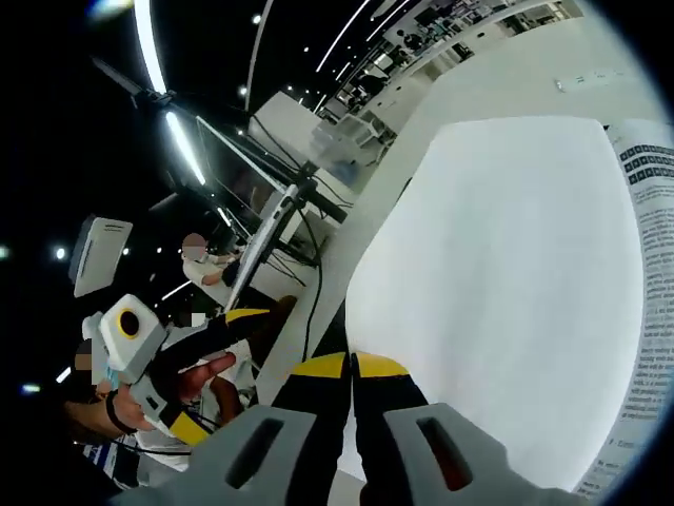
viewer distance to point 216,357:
0.185 m
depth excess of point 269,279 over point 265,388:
1.422 m
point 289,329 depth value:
0.402 m
